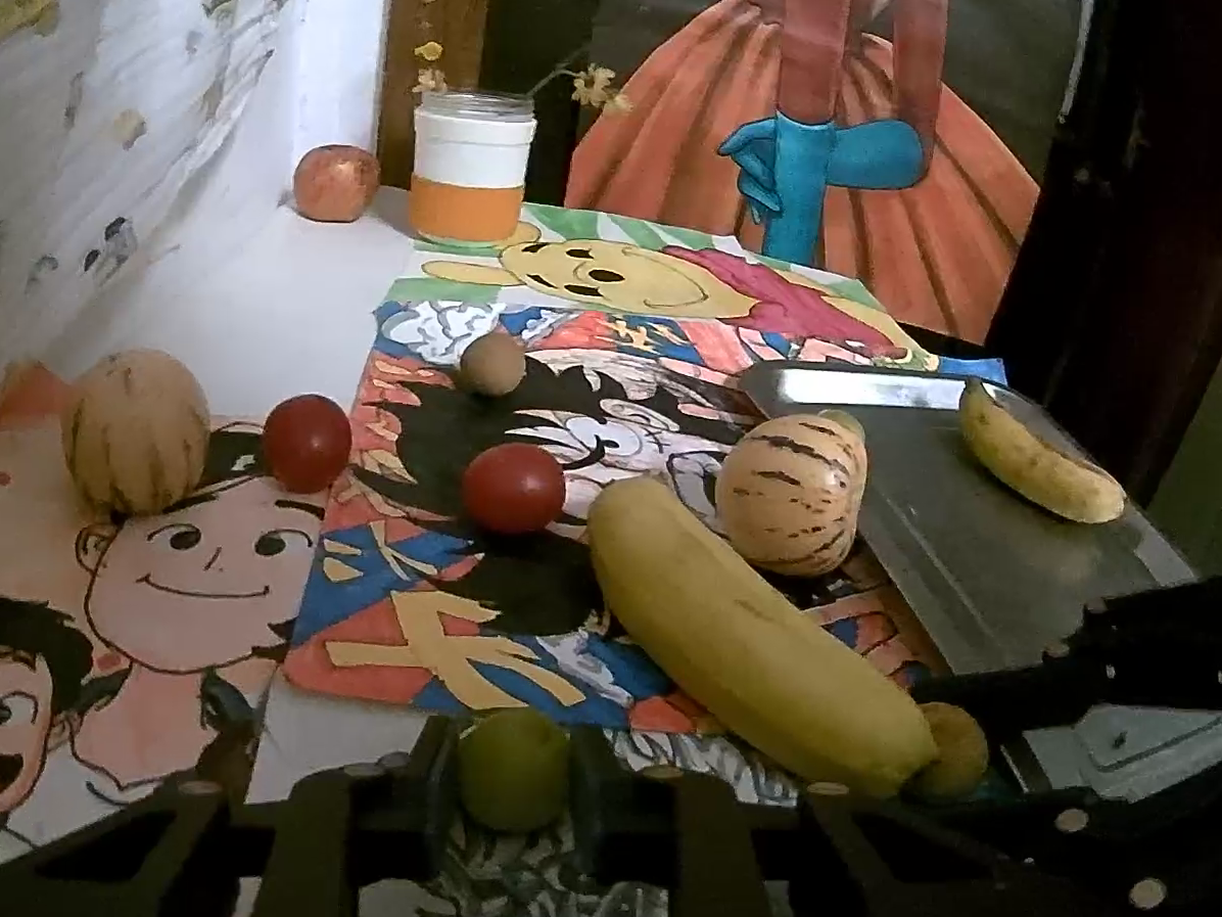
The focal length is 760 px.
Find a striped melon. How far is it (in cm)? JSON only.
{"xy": [791, 483], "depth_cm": 22.3}
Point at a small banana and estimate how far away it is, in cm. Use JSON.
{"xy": [1029, 464], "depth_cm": 30.5}
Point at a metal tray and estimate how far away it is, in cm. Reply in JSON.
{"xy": [990, 570], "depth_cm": 26.9}
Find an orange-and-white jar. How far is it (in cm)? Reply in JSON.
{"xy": [473, 141], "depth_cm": 45.5}
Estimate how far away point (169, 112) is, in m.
0.27
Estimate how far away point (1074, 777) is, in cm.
18.7
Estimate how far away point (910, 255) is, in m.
0.80
